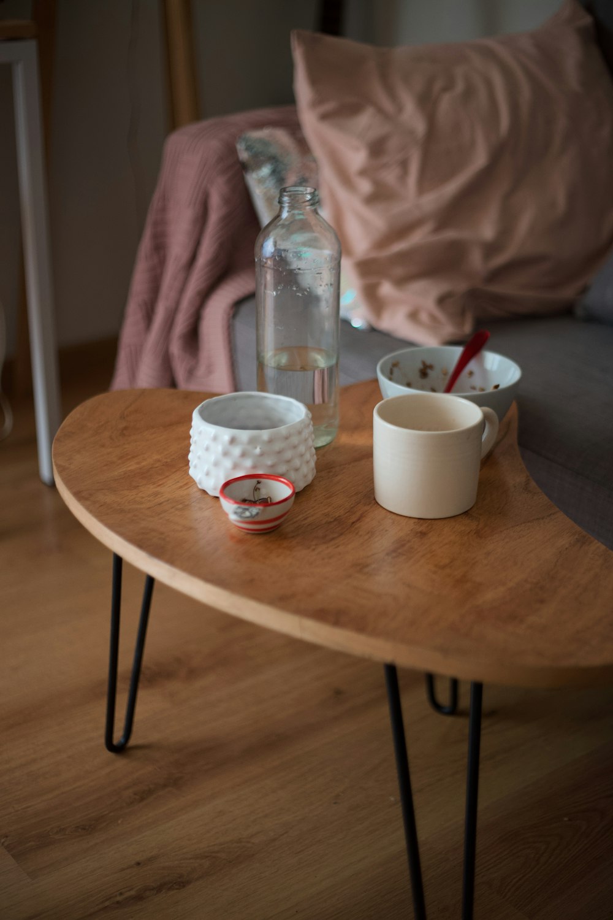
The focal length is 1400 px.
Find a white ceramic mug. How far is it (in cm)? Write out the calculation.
Position in the image: (429, 452)
Edges: (399, 513), (458, 397)
Size in the image = √((458 − 399)² + (513 − 397)²) = 130 px
Actual size ≈ 11.6 cm
Depth = focal length × actual size ÷ size in the image = 1400 × 11.6 ÷ 130 = 124.9 cm
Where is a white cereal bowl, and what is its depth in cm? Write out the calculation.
Position in the image: (436, 373)
Edges: (377, 367), (518, 384)
Size in the image = √((518 − 377)² + (384 − 367)²) = 142 px
Actual size ≈ 15.1 cm
Depth = focal length × actual size ÷ size in the image = 1400 × 15.1 ÷ 142 = 148.9 cm
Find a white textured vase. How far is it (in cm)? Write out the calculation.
Position in the image: (251, 440)
Edges: (190, 443), (312, 437)
Size in the image = √((312 − 190)² + (443 − 437)²) = 122 px
Actual size ≈ 11.0 cm
Depth = focal length × actual size ÷ size in the image = 1400 × 11.0 ÷ 122 = 126.2 cm
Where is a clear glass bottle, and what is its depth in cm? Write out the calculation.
Position in the image: (300, 307)
Edges: (292, 186), (316, 445)
Size in the image = √((316 − 292)² + (445 − 186)²) = 260 px
Actual size ≈ 26.7 cm
Depth = focal length × actual size ÷ size in the image = 1400 × 26.7 ÷ 260 = 143.8 cm
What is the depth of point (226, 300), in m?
1.982
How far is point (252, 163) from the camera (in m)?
1.974
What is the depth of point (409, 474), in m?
1.225
